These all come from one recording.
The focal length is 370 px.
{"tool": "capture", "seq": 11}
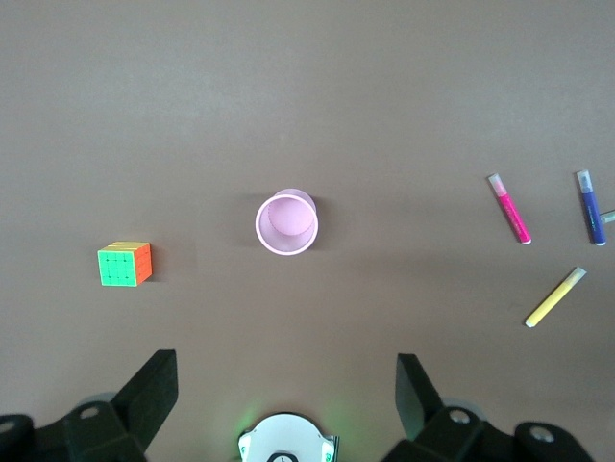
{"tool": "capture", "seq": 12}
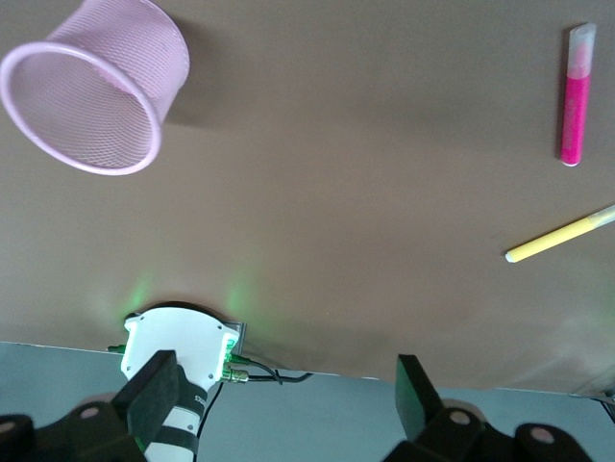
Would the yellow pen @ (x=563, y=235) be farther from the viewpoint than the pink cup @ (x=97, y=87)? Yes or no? Yes
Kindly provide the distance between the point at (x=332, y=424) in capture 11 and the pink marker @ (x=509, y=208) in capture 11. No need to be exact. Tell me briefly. Looks like 517 mm.
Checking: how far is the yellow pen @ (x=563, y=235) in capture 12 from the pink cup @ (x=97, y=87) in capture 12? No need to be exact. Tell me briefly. ~496 mm
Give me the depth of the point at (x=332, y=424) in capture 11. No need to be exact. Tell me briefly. Maybe 727 mm.
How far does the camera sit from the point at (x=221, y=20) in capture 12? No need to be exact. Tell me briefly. Estimated at 270 mm.
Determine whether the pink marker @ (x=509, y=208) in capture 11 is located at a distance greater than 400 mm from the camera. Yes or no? Yes
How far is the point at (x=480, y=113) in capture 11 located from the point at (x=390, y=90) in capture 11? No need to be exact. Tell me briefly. Just about 147 mm.
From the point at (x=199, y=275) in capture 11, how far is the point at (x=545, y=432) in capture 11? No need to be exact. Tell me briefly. 623 mm or so.
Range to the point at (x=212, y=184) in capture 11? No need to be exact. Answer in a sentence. The point at (x=212, y=184) in capture 11 sits about 622 mm away.
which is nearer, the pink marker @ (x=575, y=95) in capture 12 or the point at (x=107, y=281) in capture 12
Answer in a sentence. Pretty sure it's the pink marker @ (x=575, y=95) in capture 12.
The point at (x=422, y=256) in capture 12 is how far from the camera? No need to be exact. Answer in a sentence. I'd estimate 480 mm.
